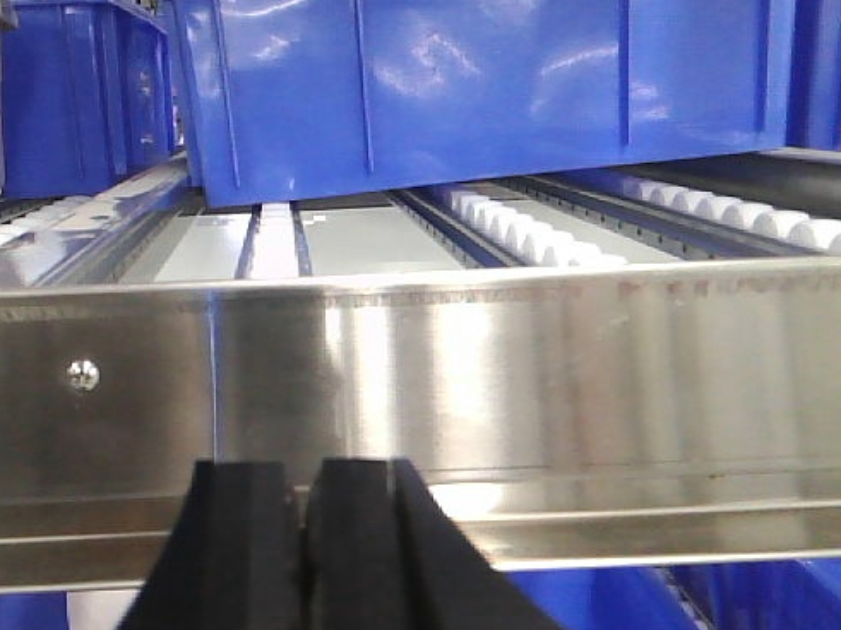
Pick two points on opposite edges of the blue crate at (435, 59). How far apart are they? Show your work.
Real size ~ 42.8 cm
Edges: (180, 87), (795, 22)
Size in pixels = sqrt((795 - 180)**2 + (87 - 22)**2) = 618 px
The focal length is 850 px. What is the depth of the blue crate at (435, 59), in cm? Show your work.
Depth = focal length * real size / size in pixels = 850 * 42.8 / 618 = 58.9 cm
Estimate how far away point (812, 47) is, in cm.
65.4
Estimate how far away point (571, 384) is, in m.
0.214
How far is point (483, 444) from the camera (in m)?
0.185
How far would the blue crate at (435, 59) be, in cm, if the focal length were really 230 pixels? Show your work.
Depth = focal length * real size / size in pixels = 230 * 42.8 / 618 = 15.9 cm
